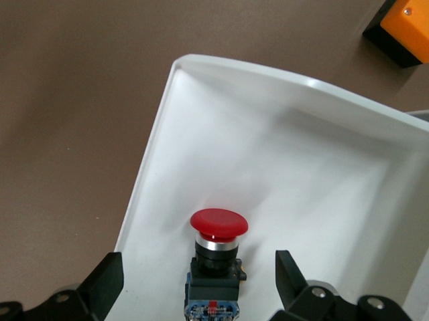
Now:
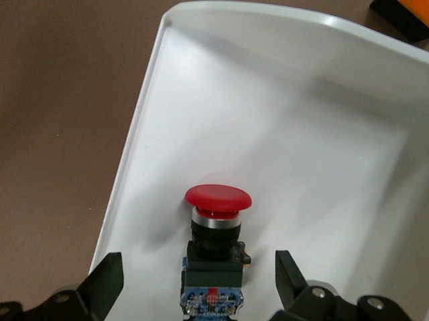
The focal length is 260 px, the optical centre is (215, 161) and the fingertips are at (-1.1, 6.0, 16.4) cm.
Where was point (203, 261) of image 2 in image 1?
[205, 278]
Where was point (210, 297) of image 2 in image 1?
[210, 309]
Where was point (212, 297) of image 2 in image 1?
[212, 309]
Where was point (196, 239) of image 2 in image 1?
[199, 258]
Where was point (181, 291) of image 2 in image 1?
[185, 303]
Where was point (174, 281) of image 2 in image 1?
[178, 293]
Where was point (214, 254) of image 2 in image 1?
[214, 272]
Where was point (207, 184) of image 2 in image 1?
[210, 209]
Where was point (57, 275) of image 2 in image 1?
[65, 280]
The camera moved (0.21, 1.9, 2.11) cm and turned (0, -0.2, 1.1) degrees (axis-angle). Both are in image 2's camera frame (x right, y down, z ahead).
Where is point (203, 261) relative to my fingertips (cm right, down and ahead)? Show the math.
Match in image 1: (205, 278)
Lens distortion: small
Without the rotation = (205, 278) rotated by (0, 0.2, -1.1) degrees = (208, 278)
Shift in y = 278 - 261 = 17 px
Pixels from centre = 278 - 161 = 117 px
Depth = (focal length * move down - pixels from centre * move ahead) / shift = (260 * 1.9 - 117 * 2.11) / 17 = (494 - 246.87) / 17 = 247.13 / 17 = 14.5 cm
Right of the camera = (x - centre x) * depth / focal length = (203 - 215) * 14.5 / 260 = -0.7 cm
Down from the camera = (y - centre y) * depth / focal length = (261 - 161) * 14.5 / 260 = 5.6 cm
Offset = (right, down, depth) - fingertips = (-0.7, 5.6, 14.5) - (-1.1, 6.0, 16.4) = (0.4, -0.4, -1.9) cm
Between the fingers? yes
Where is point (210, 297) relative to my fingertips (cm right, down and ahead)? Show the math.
Match in image 1: (210, 309)
Lens distortion: small
Without the rotation = (210, 309) rotated by (0, 0.2, -1.1) degrees = (214, 309)
Shift in y = 309 - 297 = 12 px
Pixels from centre = 309 - 161 = 148 px
Depth = (focal length * move down - pixels from centre * move ahead) / shift = (260 * 1.9 - 148 * 2.11) / 12 = (494 - 312.28) / 12 = 181.72 / 12 = 15.1 cm
Right of the camera = (x - centre x) * depth / focal length = (210 - 215) * 15.1 / 260 = -0.3 cm
Down from the camera = (y - centre y) * depth / focal length = (297 - 161) * 15.1 / 260 = 7.9 cm
Offset = (right, down, depth) - fingertips = (-0.3, 7.9, 15.1) - (-1.1, 6.0, 16.4) = (0.8, 1.9, -1.3) cm
Between the fingers? no
